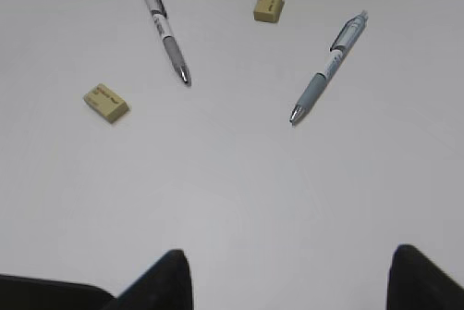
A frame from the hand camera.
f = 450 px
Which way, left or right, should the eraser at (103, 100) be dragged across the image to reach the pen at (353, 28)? right
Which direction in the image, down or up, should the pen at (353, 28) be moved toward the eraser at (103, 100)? down
